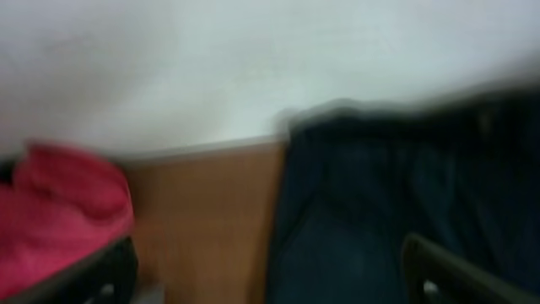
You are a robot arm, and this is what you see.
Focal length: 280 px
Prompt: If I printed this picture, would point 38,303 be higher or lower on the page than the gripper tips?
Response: lower

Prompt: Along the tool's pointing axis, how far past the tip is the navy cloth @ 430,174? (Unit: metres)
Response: 0.190

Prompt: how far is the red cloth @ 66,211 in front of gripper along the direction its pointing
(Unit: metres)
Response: 0.157

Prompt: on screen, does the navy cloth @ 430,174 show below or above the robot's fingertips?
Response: above

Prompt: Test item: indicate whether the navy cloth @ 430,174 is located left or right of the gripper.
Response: right

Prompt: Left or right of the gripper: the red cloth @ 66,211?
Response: left

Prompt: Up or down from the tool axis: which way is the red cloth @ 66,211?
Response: down

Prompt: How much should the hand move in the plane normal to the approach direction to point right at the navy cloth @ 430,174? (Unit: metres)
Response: right by 0.178, then down by 0.082

